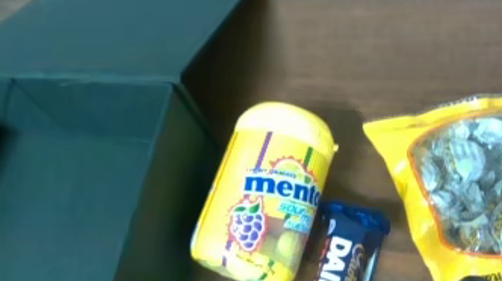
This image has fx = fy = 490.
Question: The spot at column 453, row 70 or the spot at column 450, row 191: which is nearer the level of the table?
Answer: the spot at column 453, row 70

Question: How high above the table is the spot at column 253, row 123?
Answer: 0.056 metres

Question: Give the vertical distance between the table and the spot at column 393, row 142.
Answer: 0.024 metres

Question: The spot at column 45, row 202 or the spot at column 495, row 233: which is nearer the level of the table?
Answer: the spot at column 45, row 202

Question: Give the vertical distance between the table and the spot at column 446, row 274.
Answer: 0.030 metres

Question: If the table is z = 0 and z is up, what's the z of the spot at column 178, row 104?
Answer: 0.072 metres

